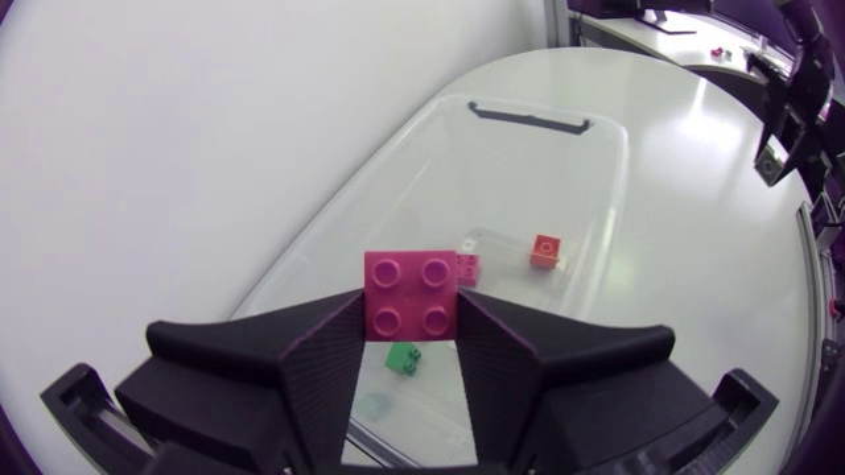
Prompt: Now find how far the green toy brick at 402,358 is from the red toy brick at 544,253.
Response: 191 millimeters

